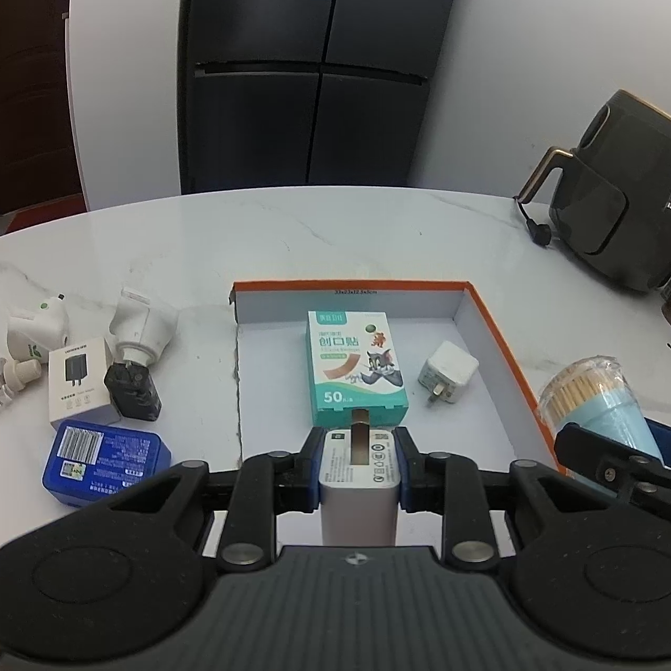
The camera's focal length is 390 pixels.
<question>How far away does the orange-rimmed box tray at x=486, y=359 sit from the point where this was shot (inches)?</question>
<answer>about 14.1 in</answer>
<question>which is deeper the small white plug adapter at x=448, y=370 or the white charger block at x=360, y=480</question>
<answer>the small white plug adapter</answer>
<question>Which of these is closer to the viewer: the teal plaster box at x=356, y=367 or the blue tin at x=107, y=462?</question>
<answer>the blue tin</answer>
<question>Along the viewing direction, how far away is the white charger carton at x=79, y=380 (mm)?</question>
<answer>about 257 mm</answer>
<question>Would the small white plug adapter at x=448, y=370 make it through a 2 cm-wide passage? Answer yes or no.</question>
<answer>no</answer>
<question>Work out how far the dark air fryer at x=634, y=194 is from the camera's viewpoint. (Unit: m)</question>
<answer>about 0.445 m</answer>
